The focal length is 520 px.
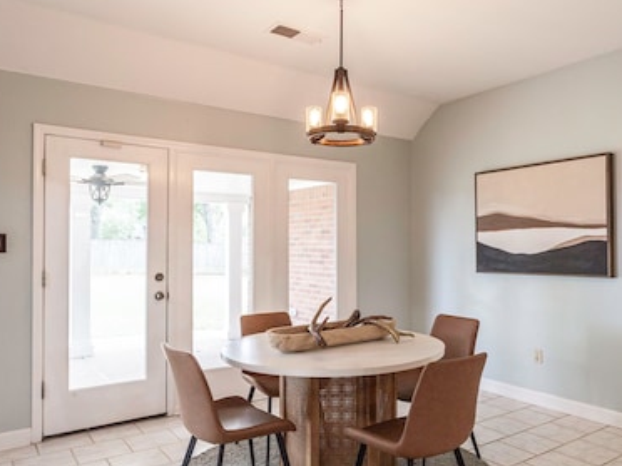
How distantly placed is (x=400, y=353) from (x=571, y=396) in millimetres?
2147

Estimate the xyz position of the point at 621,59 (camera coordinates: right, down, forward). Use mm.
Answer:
(2141, -1198, 3473)

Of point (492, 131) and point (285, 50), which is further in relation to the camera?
point (492, 131)

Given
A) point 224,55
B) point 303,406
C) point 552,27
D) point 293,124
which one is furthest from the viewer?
point 293,124

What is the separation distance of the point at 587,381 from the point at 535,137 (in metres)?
1.89

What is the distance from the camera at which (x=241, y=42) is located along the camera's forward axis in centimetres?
358

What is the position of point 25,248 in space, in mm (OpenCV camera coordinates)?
(-1779, 98, 3424)

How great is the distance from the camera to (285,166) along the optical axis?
444 cm

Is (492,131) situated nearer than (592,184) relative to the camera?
No

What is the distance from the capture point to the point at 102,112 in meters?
3.69

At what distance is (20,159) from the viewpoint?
11.2 ft

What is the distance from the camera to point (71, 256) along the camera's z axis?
356 centimetres

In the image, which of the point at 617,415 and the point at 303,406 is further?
the point at 617,415

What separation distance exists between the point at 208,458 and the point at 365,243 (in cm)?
248

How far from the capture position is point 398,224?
16.9 feet

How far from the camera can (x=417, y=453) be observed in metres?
1.96

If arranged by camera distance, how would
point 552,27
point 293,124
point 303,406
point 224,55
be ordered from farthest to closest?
point 293,124 → point 224,55 → point 552,27 → point 303,406

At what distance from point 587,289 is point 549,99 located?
1.48m

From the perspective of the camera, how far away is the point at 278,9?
3.05 meters

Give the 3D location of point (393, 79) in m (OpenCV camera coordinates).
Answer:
(0.68, -1.25, 4.24)

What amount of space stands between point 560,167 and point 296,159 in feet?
6.92

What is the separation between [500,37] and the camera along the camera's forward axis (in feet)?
11.0

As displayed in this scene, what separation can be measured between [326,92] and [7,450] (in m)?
3.38
